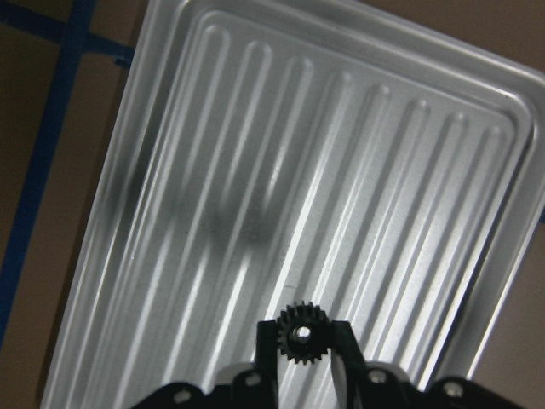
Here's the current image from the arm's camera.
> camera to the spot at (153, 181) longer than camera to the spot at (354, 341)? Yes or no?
yes
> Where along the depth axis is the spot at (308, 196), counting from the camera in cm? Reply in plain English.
The spot at (308, 196) is at a depth of 19.5 cm.
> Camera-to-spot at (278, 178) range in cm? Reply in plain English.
The estimated depth of the spot at (278, 178) from the camera is 19.3 cm.
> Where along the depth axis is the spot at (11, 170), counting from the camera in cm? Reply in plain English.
The z-distance from the camera to the spot at (11, 170) is 18.8 cm.
